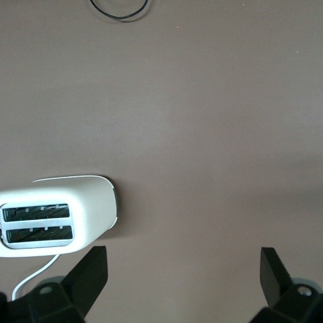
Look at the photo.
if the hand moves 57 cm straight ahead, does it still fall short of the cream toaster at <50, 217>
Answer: Nope
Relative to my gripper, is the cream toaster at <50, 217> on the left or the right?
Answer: Left
